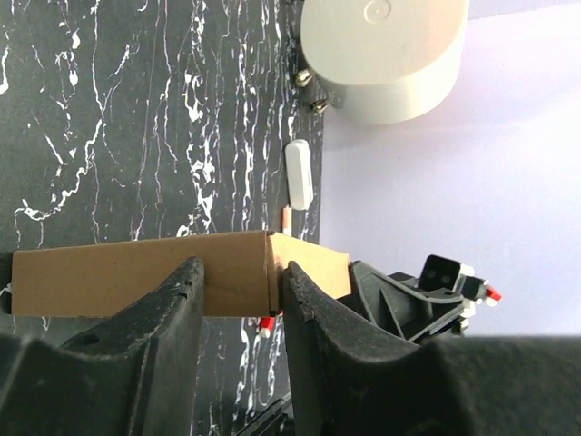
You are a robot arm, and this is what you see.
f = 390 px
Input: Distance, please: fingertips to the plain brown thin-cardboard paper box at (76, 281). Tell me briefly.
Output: approx 7.4 cm
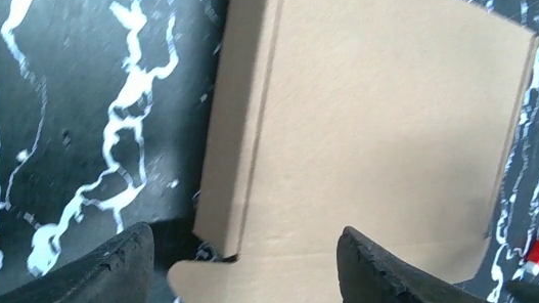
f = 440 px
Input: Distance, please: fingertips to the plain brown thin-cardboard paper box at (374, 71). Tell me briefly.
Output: approx 9.9 cm
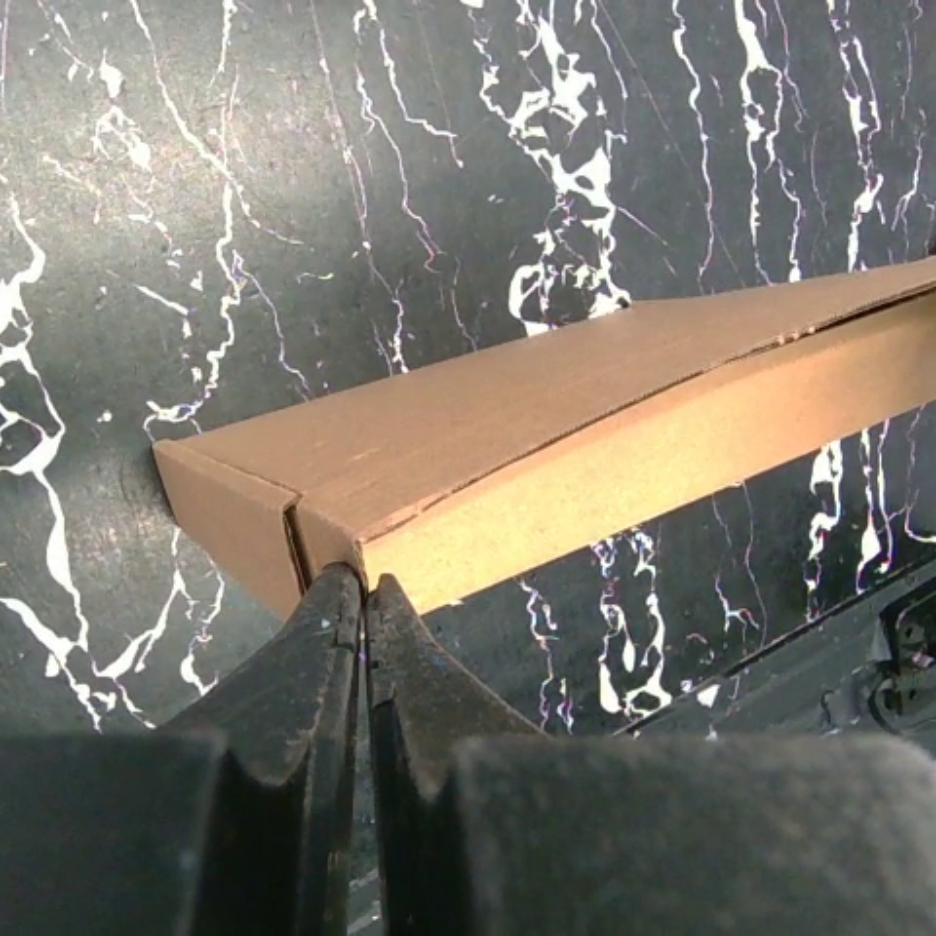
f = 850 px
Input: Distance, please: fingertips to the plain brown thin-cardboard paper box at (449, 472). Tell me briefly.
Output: approx 3.2 cm
